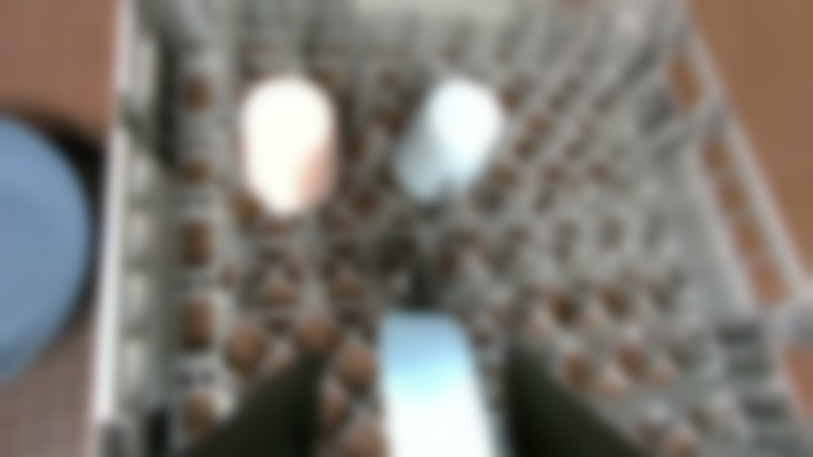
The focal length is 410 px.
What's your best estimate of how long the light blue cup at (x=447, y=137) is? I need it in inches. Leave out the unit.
4.1
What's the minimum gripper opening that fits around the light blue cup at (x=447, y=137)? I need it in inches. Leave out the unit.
2.5
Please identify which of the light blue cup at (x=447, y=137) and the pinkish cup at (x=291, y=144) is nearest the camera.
pinkish cup
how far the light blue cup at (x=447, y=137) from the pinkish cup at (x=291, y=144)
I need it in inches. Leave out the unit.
4.3
